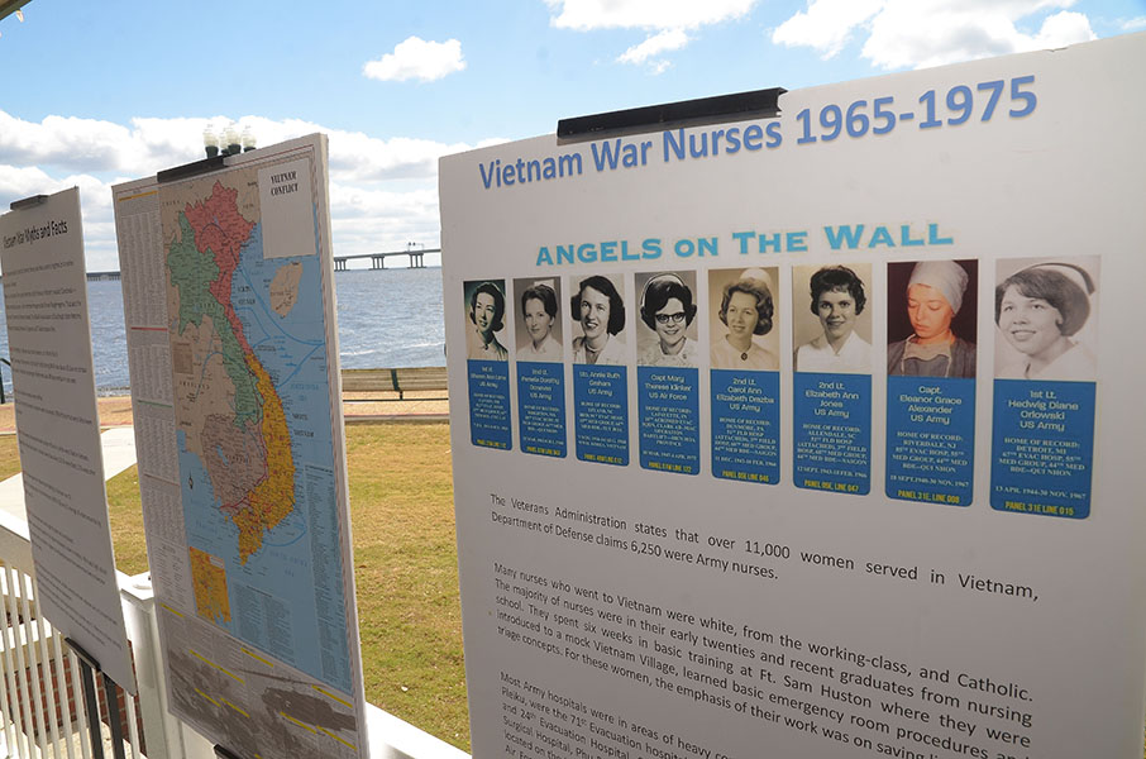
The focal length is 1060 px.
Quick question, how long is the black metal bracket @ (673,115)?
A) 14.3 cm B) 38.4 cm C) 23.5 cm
C
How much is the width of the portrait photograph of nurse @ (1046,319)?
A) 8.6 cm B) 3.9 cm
A
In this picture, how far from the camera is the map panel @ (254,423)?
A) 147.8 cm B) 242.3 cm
A
